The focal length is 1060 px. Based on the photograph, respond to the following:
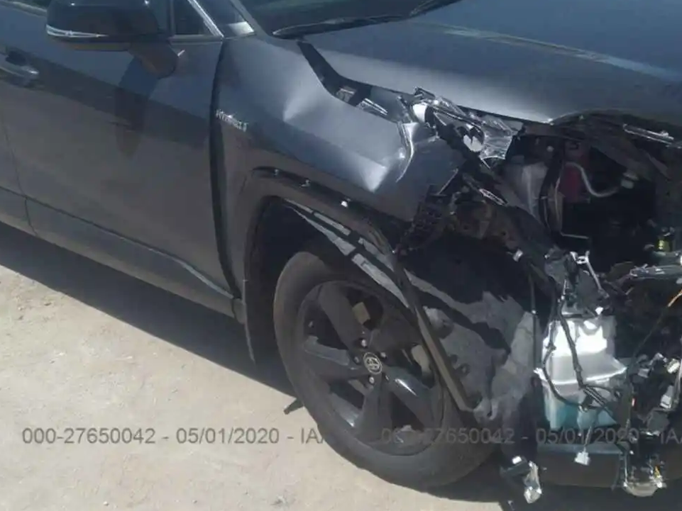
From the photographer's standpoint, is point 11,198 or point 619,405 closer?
point 619,405

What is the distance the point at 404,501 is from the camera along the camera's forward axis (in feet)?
10.9

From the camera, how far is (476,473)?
11.2 feet

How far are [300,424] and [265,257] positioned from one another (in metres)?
0.69

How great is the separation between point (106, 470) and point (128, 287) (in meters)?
1.26

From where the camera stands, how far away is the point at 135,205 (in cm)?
365

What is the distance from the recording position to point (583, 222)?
2876 millimetres

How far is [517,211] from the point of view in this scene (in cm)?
275

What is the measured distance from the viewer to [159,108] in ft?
11.1

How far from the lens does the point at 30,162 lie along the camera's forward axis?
400 cm

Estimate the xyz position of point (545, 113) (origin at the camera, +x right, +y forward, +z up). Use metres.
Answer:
(0.53, 2.69, 0.37)

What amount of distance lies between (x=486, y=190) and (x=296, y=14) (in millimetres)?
978

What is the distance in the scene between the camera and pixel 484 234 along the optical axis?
2788mm

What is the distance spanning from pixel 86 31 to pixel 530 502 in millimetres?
1921

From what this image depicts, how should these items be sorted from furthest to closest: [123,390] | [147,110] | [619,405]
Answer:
[123,390] > [147,110] > [619,405]

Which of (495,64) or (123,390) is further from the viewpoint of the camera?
(123,390)

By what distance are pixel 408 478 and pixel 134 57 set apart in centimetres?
158

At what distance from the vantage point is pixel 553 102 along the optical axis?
2715mm

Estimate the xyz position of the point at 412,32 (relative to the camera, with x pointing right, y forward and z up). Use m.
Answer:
(0.22, 3.16, 0.67)

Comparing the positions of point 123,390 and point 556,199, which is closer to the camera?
point 556,199

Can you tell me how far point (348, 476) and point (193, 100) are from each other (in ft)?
4.24

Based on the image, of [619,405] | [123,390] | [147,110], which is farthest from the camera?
[123,390]

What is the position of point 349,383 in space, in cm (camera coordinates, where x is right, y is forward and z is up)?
(3, 337, -40)
